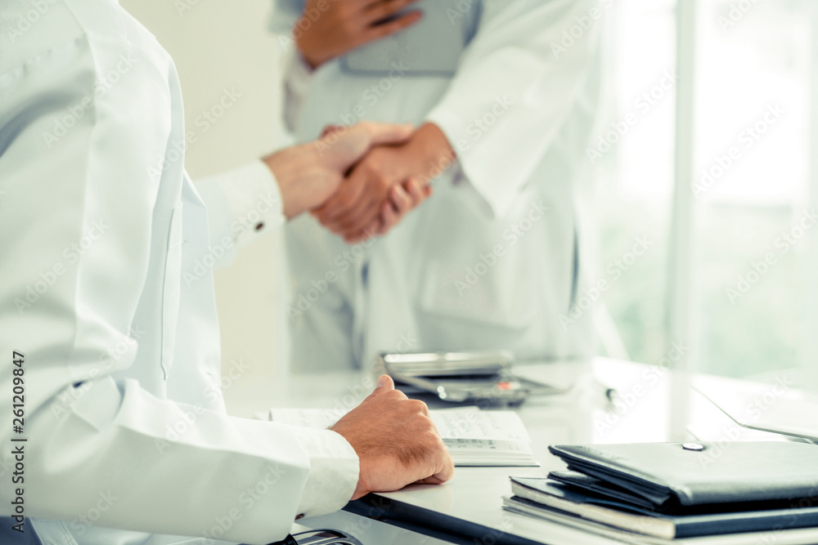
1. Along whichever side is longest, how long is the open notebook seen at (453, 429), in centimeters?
about 28.0 centimeters
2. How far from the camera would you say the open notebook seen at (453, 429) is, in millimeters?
about 1273 millimeters
